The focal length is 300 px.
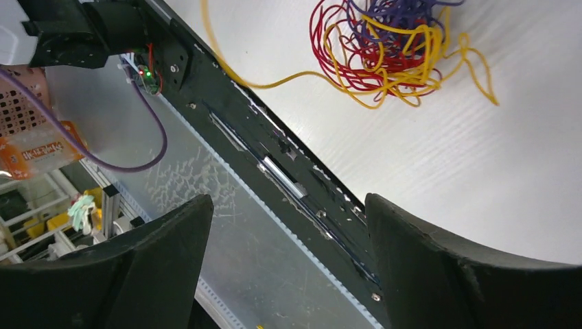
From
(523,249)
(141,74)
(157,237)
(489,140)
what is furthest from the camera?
(141,74)

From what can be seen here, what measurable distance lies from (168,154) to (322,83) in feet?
1.09

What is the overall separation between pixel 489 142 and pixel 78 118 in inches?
30.92

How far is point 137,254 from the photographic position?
7.8cm

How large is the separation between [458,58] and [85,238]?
390.1 cm

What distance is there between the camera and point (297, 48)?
29.4cm

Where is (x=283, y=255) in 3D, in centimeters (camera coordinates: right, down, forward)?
(-1.0, 13.7, 45.1)

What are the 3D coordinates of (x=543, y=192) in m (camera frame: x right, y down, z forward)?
(0.198, 0.021, 0.228)

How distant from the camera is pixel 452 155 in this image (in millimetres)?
254

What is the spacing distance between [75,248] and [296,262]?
139.51 inches

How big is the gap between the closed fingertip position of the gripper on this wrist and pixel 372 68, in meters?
0.14

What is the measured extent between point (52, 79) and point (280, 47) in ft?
2.10

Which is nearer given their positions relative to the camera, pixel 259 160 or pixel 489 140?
pixel 489 140

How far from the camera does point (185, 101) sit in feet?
1.39

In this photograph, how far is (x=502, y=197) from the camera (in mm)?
246

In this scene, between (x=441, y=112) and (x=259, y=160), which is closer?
(x=441, y=112)

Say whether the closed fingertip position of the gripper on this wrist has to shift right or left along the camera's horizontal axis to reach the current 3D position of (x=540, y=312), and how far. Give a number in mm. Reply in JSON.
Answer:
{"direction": "right", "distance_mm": 44}

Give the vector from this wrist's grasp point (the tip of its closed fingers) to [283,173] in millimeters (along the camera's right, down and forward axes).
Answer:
(-6, -6, 228)

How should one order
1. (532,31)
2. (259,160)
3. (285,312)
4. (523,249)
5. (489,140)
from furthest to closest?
(285,312), (259,160), (523,249), (489,140), (532,31)

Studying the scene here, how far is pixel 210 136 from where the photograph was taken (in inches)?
16.70

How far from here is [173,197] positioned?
57.0 cm

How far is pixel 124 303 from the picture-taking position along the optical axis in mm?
72

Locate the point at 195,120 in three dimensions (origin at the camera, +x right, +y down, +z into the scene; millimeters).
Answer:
(-136, -65, 428)

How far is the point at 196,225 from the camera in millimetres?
125

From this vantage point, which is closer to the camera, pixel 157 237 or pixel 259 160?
pixel 157 237

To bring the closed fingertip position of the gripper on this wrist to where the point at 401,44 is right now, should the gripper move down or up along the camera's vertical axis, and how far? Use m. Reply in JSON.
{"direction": "up", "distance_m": 0.101}

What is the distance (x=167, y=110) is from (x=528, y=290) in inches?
19.08
